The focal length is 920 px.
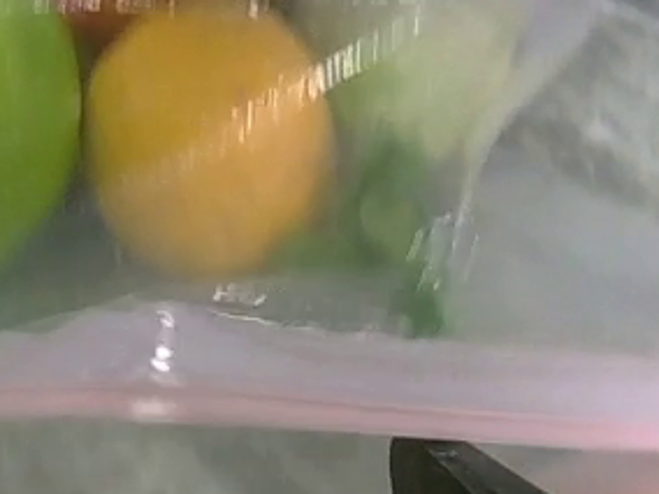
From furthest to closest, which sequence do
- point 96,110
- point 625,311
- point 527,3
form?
point 527,3 → point 625,311 → point 96,110

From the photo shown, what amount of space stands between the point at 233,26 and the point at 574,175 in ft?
0.369

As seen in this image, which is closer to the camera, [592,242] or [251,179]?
[251,179]

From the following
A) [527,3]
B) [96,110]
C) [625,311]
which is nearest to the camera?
[96,110]

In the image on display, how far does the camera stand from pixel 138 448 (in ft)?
0.708

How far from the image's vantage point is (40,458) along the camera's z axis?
0.208 metres

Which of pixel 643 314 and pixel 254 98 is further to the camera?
pixel 643 314

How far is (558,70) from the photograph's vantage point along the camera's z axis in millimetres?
288

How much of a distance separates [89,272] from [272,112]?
6.2 centimetres

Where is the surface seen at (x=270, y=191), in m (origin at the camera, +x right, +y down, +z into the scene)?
(-0.015, -0.013, 0.220)

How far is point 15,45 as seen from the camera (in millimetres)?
184

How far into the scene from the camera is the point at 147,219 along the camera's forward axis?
0.706ft

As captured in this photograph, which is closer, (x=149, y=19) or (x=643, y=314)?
(x=149, y=19)

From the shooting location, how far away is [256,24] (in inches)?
8.93

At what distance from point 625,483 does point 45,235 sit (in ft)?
0.515

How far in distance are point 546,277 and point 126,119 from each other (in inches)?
4.92

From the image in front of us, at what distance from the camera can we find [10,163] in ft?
0.607

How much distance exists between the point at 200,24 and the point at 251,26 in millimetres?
14

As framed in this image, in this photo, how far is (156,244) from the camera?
0.220m

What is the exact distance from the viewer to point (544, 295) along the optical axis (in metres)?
0.260

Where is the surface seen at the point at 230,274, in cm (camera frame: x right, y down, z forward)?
(-2.5, 0.7, 22.9)

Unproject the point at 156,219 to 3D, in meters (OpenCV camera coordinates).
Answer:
(-0.041, -0.007, 0.215)

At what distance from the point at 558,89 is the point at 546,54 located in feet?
0.036
